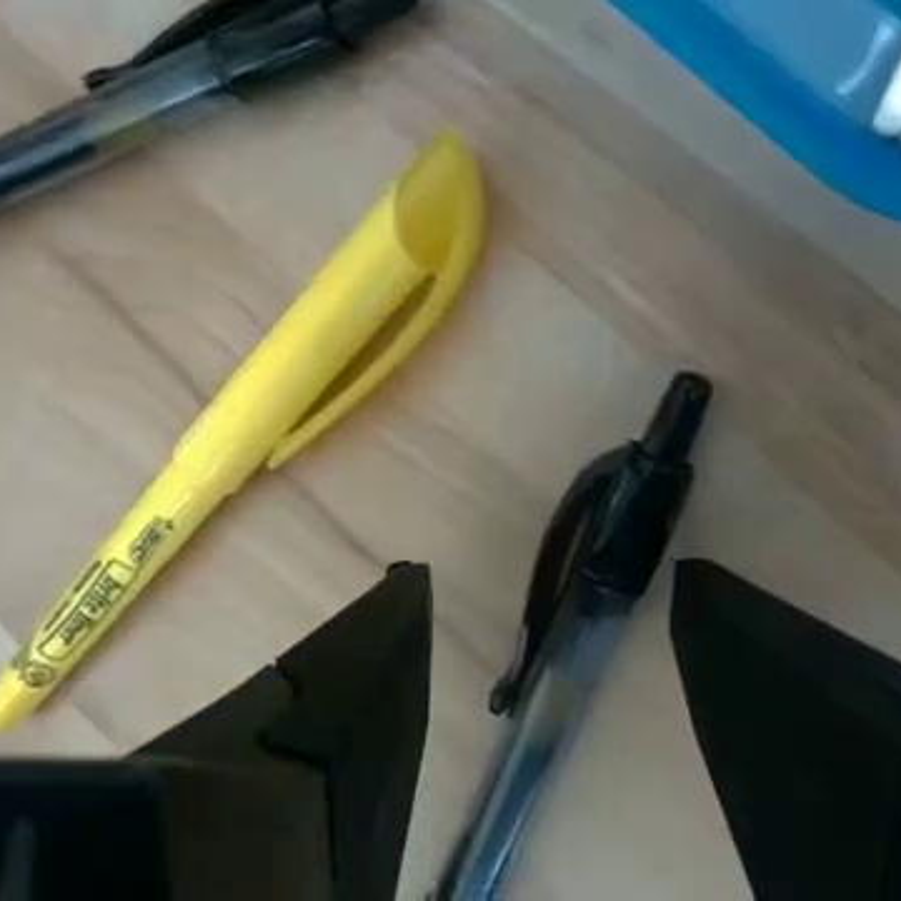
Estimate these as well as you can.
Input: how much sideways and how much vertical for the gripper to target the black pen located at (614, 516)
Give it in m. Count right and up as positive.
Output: +0.008, +0.009
